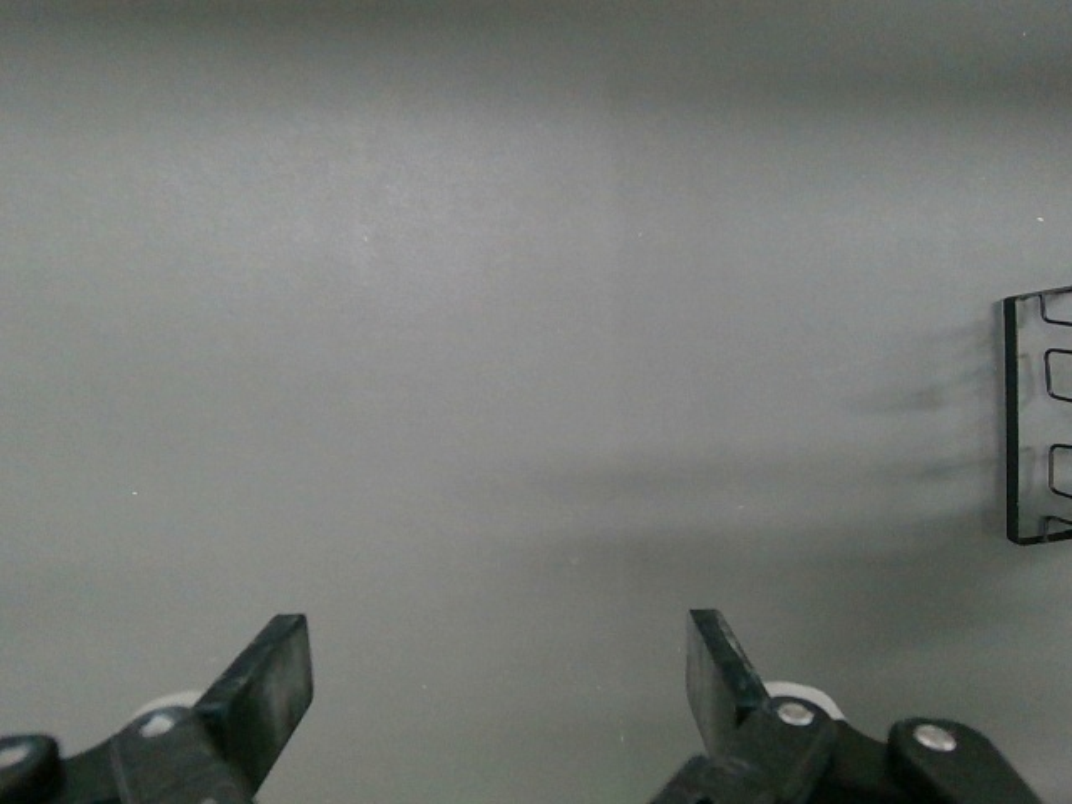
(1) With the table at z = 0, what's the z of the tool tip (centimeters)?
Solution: 40.6
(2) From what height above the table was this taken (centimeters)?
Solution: 56.0
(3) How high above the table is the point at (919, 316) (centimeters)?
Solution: 0.0
